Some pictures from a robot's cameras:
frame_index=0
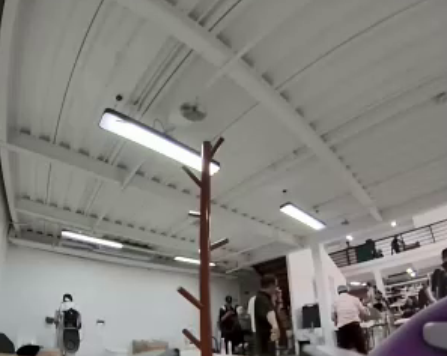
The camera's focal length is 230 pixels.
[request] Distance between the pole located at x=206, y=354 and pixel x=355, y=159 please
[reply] 2.92 metres
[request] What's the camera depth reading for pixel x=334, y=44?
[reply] 1.60 metres
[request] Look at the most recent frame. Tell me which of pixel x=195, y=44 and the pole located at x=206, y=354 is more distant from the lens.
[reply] pixel x=195, y=44
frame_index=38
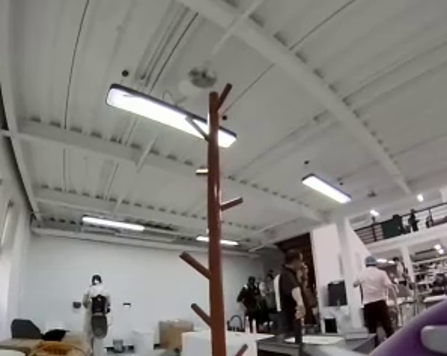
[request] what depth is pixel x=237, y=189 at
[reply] 3.49 metres
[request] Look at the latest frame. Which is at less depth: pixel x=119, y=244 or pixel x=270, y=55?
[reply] pixel x=270, y=55
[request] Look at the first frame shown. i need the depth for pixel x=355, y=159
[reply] 2.69 metres
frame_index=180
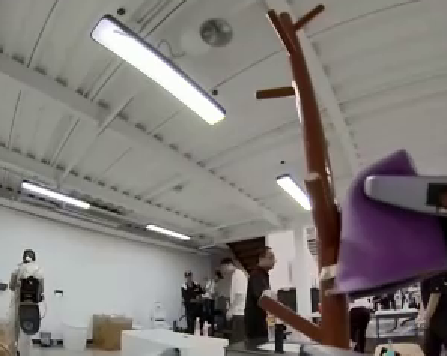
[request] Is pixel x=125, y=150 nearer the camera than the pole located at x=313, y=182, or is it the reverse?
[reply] the pole located at x=313, y=182
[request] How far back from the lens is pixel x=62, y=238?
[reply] 3.91 metres
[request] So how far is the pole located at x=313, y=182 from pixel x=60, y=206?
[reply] 4.98 metres
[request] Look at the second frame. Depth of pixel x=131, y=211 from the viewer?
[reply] 4.04 metres
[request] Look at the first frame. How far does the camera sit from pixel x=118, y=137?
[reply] 2.39 metres
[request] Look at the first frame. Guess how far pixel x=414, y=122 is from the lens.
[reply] 2.09 metres
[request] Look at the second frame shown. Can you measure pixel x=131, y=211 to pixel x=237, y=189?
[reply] 2.01 metres
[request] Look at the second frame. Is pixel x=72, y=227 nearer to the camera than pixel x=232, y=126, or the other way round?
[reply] pixel x=232, y=126
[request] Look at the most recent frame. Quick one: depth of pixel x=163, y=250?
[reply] 5.25 metres
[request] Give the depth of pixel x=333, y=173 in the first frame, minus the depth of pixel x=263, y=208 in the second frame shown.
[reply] -1.52 metres
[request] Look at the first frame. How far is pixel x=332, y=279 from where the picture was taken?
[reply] 4.22 metres
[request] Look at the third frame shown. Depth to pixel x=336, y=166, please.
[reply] 3.04 metres
